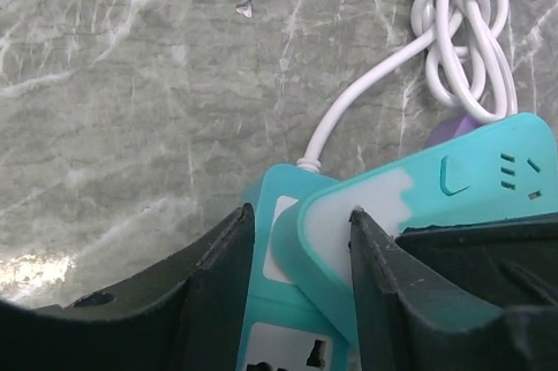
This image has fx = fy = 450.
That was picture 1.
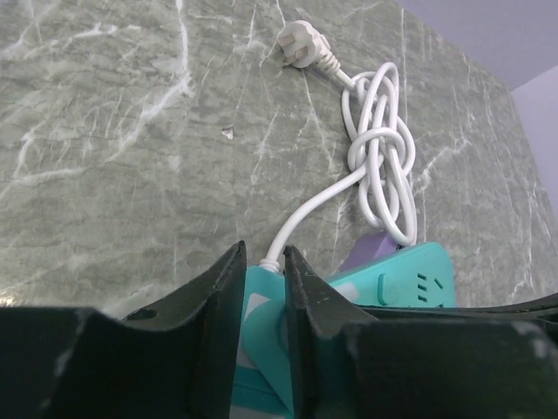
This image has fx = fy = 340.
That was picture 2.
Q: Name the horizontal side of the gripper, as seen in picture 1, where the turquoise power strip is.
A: right
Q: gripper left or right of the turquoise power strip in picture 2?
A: left
